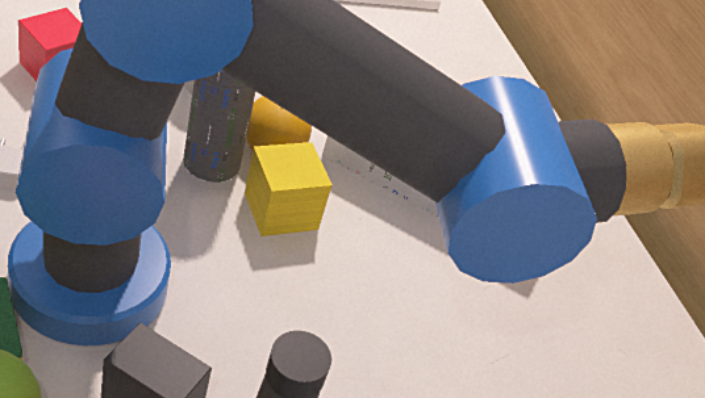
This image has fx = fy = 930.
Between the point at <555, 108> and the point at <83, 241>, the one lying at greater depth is the point at <555, 108>.
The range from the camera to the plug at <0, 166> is 0.771 metres.
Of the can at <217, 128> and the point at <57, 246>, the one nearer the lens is the point at <57, 246>.
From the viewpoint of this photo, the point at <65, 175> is 0.577 metres away.
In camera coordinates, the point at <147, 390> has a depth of 0.625 metres.
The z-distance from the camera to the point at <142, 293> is 0.696 metres.
